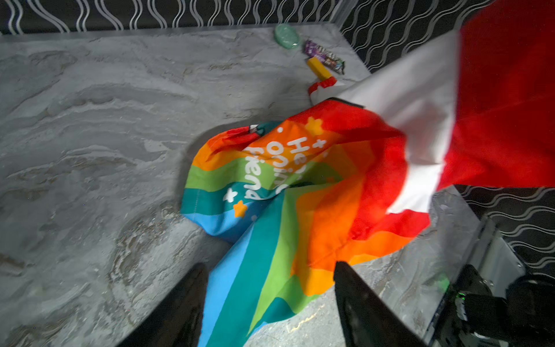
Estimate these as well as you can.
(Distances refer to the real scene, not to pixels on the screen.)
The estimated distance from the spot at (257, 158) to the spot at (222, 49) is twenty-nine centimetres.
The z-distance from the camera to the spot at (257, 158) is twenty-nine centimetres.
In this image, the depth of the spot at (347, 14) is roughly sixty-eight centimetres.
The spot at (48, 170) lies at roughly twenty-five centimetres from the camera.
